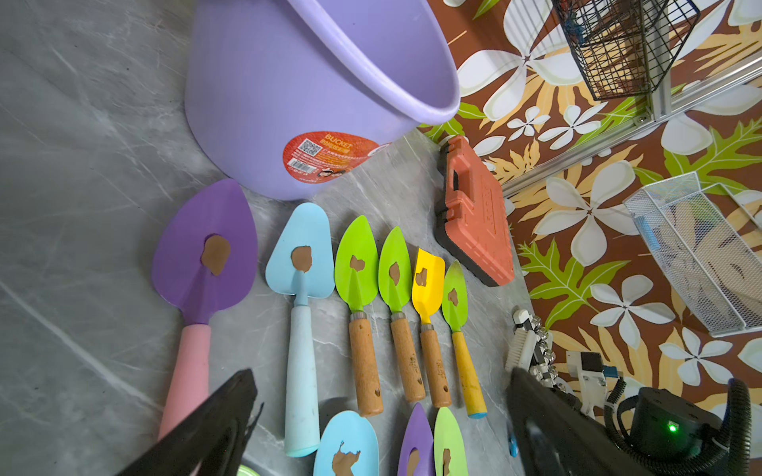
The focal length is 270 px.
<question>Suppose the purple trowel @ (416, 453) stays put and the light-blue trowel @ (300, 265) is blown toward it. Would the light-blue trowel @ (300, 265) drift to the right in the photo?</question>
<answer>yes</answer>
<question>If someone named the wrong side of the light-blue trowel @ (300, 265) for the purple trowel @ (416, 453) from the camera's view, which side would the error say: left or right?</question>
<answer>left</answer>
